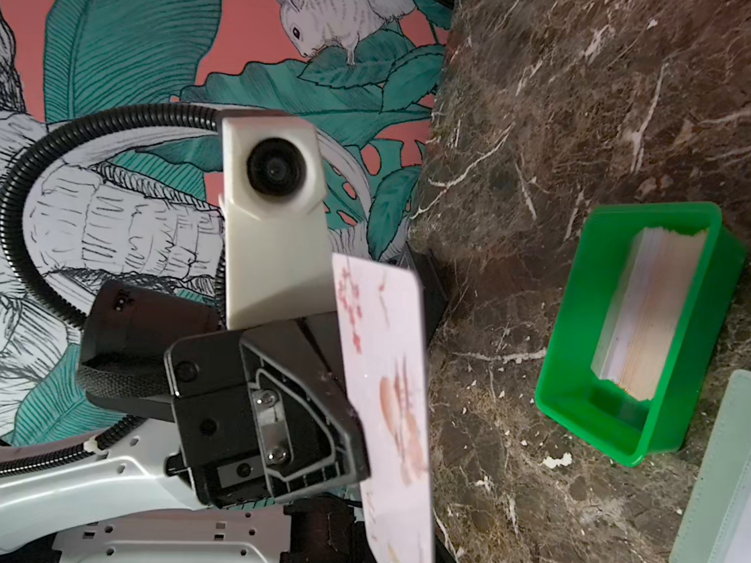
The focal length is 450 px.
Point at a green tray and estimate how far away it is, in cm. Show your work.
Location: (627, 427)
Edge pixels: (563, 299), (713, 349)
Apparent size = sqrt((713 - 563)^2 + (349 - 299)^2) = 158 px
Actual size ≈ 9.4 cm
Depth = focal length * actual size / apparent size = 450 * 9.4 / 158 = 26.8 cm
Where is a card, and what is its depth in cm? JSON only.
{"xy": [395, 477], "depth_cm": 9.8}
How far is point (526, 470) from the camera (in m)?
0.375
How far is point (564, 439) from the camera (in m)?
0.341
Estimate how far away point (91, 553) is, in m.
0.382
